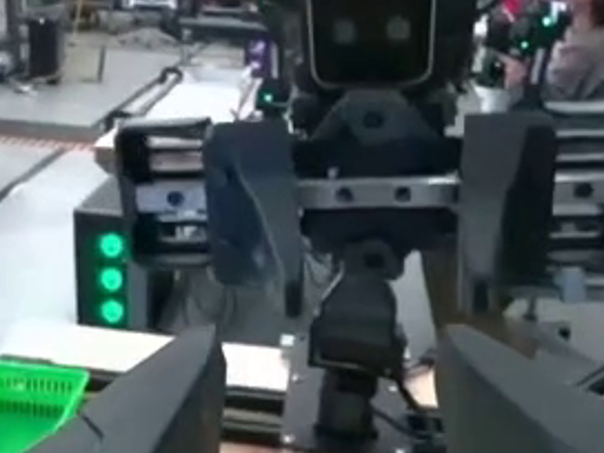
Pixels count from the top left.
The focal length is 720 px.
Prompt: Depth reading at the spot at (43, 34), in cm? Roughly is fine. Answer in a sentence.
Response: Along the camera's viewing axis, the spot at (43, 34) is 556 cm out.

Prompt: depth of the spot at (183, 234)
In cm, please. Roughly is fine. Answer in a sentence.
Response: The spot at (183, 234) lies at roughly 27 cm from the camera.

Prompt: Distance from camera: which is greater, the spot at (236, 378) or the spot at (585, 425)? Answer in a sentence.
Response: For the spot at (236, 378) versus the spot at (585, 425), the deeper object is the spot at (236, 378).

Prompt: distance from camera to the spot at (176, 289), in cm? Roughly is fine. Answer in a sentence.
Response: The z-distance from the camera to the spot at (176, 289) is 245 cm.

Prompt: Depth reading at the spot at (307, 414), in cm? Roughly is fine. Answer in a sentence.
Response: Along the camera's viewing axis, the spot at (307, 414) is 73 cm out.

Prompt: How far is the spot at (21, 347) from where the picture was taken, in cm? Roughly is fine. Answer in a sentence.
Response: The spot at (21, 347) has a depth from the camera of 82 cm.

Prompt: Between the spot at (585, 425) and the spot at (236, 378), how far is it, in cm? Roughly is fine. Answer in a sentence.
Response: The Euclidean distance from the spot at (236, 378) to the spot at (585, 425) measures 74 cm.

